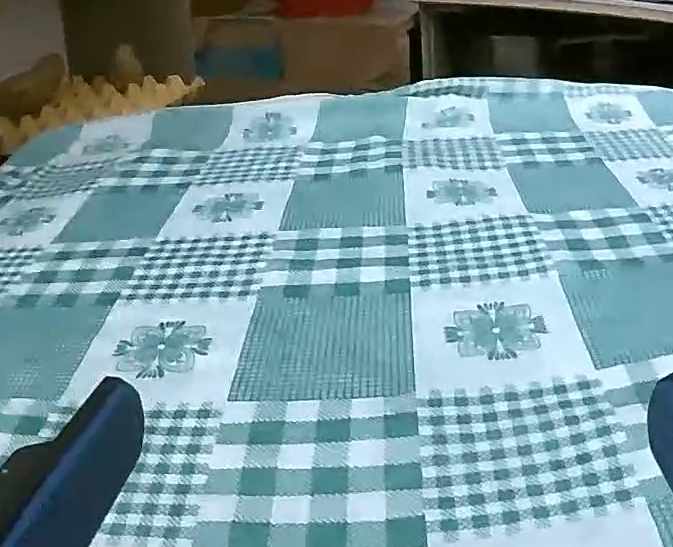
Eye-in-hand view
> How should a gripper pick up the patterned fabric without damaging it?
Pinch a fold or edge gently and lift slowly so the fabric doesn't snag or tear.
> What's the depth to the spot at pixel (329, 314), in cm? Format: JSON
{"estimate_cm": 30.4}
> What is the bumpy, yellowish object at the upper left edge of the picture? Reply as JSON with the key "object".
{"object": "egg carton tray"}
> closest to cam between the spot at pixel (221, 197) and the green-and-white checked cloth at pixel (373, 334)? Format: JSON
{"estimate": "green-and-white checked cloth at pixel (373, 334)"}
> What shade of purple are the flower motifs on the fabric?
The flower motifs aren't purple; they are green.
